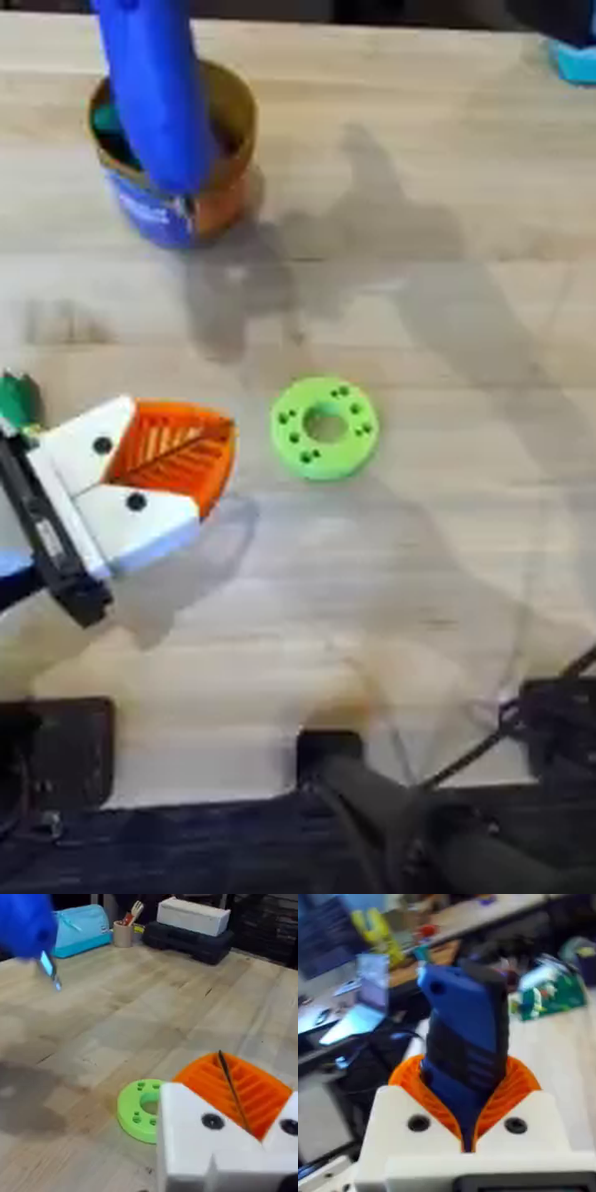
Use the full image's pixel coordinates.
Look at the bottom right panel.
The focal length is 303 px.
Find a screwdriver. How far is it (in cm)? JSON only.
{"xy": [467, 1030], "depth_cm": 13.7}
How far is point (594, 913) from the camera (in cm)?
223.1
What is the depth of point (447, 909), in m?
2.77
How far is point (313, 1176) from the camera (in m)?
0.36
